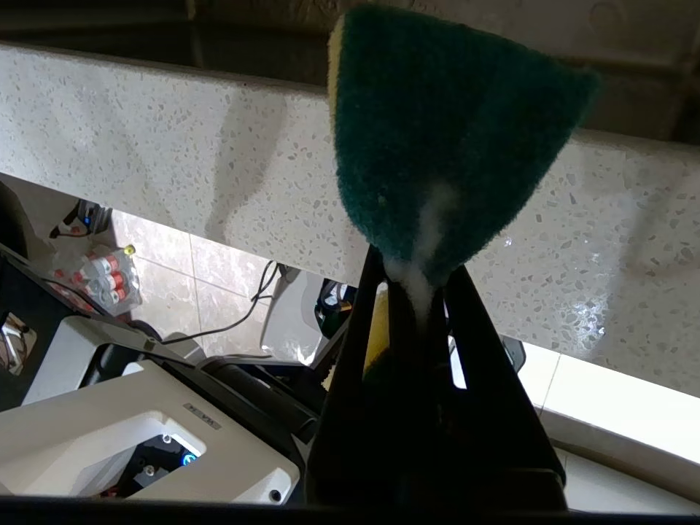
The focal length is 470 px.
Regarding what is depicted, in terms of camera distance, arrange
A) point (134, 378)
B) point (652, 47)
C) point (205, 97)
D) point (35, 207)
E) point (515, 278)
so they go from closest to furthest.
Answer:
point (515, 278), point (205, 97), point (652, 47), point (134, 378), point (35, 207)

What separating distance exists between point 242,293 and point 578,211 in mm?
1488

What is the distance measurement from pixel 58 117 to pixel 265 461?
0.317m

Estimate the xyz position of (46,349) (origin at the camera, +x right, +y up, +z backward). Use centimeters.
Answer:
(-31.4, -9.1, -49.5)

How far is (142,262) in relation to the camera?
1.807m

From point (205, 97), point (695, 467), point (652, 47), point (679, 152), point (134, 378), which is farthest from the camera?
point (695, 467)

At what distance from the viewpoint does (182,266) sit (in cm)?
171.0

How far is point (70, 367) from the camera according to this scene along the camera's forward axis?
0.477m

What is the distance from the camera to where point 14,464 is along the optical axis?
0.938ft

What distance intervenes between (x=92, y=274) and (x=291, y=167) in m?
1.804

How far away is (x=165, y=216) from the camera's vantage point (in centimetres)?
32.0

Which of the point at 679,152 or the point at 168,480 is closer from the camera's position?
the point at 679,152

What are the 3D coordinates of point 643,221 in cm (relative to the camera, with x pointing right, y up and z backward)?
(11.9, 1.7, -18.4)

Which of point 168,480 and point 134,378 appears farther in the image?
point 134,378

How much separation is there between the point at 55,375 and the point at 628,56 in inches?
23.14

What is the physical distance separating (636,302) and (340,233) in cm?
14.6

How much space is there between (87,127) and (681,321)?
14.26 inches

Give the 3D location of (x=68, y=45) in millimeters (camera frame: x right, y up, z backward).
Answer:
(-224, 173, -380)

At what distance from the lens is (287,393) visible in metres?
0.654

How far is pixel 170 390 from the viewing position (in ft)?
1.453

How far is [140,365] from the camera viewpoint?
45.9cm

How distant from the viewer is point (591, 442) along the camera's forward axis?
3.935 ft
